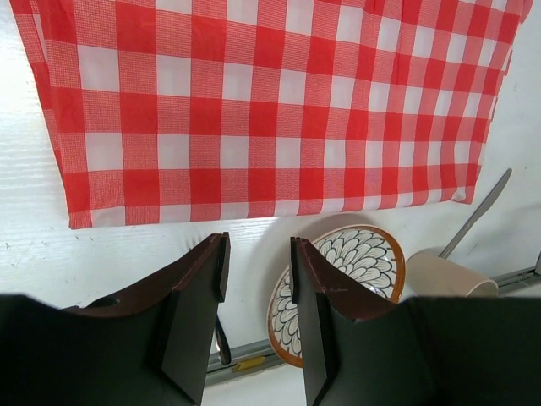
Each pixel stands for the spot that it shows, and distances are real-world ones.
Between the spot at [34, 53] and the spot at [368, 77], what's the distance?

30.3 centimetres

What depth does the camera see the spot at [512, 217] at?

58.4 centimetres

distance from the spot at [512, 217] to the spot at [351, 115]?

42.6 centimetres

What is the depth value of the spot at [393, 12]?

34.5 centimetres

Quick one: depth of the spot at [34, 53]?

23.8 centimetres

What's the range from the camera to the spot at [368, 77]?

35.6 centimetres

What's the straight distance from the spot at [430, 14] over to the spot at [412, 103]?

9.5 centimetres

